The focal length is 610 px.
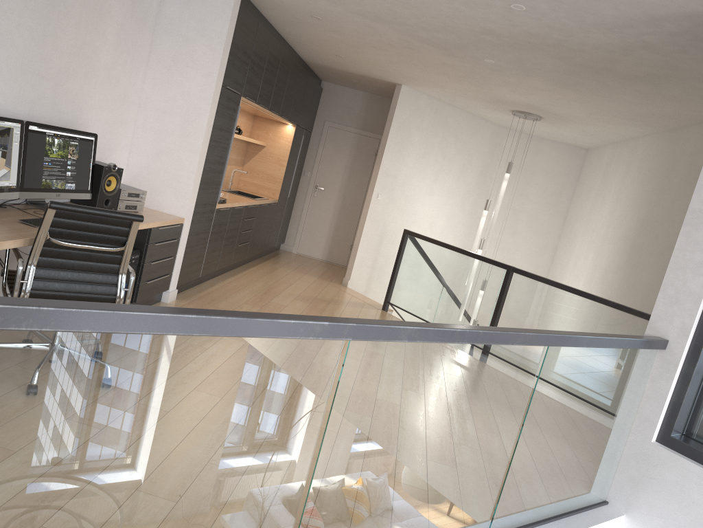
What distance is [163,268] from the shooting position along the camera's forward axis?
496cm

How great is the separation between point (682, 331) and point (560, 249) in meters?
6.32

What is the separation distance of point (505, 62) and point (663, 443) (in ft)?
11.1

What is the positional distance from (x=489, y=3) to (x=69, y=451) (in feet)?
11.5

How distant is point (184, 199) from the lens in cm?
512

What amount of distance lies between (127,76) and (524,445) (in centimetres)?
402

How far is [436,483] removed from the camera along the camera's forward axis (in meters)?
2.15

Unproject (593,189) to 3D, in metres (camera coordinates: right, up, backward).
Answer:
(3.26, 1.00, -8.21)

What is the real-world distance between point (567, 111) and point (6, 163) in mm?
5383

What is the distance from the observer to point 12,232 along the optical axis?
310 centimetres

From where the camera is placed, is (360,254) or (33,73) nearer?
(33,73)

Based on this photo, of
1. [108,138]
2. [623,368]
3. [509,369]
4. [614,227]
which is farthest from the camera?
[614,227]

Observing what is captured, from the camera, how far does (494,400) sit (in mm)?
2222

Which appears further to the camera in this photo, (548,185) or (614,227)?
(548,185)

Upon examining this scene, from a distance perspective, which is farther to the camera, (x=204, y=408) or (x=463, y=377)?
(x=463, y=377)

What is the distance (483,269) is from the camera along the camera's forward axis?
6.24 m

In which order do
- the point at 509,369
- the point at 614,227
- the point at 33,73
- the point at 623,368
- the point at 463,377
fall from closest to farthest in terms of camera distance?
the point at 463,377 < the point at 509,369 < the point at 623,368 < the point at 33,73 < the point at 614,227

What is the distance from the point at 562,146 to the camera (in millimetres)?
9115

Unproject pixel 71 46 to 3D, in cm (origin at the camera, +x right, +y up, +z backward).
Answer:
(-183, 141, -396)

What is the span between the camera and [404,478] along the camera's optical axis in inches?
79.5

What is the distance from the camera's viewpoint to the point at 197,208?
17.6 feet

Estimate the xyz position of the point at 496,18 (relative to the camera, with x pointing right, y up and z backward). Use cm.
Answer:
(96, 162, -402)

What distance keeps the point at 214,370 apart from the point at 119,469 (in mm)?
298
